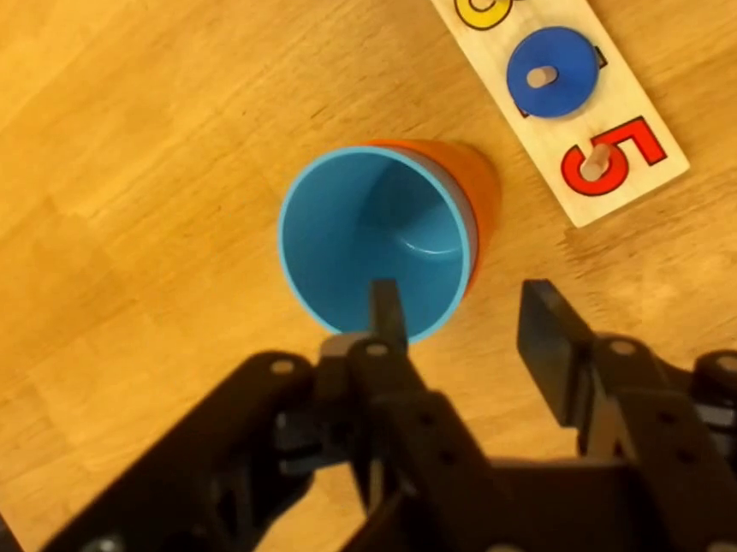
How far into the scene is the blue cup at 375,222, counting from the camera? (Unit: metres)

0.326 m

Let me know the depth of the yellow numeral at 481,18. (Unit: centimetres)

28.2 cm

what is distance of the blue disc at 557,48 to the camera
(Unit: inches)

10.4 in

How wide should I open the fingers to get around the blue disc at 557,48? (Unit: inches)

1.5 in

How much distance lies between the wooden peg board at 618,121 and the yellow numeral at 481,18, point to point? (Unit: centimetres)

7.6 cm

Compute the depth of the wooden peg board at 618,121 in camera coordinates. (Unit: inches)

10.7 in

